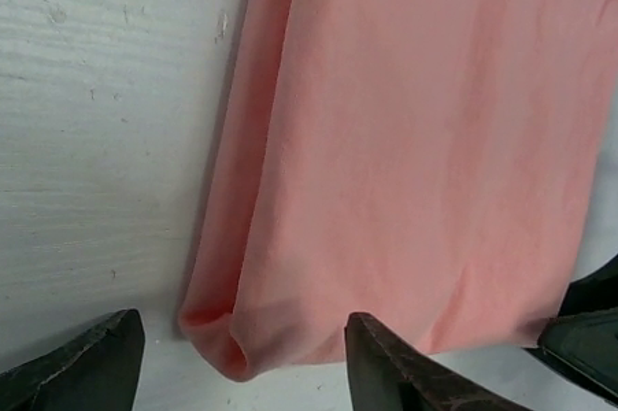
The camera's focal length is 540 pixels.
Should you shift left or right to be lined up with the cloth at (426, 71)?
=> right
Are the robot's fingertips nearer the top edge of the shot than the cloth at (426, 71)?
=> no
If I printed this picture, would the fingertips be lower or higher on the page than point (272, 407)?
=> higher
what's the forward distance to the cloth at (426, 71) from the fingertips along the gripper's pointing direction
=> 8.4 centimetres
